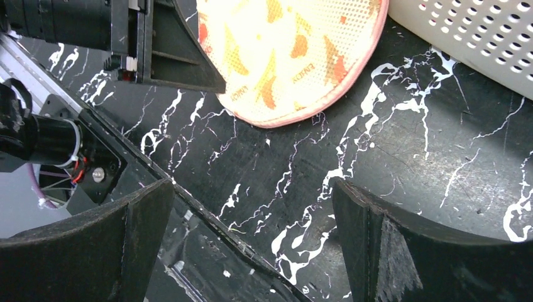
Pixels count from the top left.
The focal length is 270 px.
Does the TCP fall short of the white perforated plastic basket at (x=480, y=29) after 10 cm along its heading? True or false?
Answer: false
Does the white perforated plastic basket appear on the left or right relative to the tool tip?
Answer: right
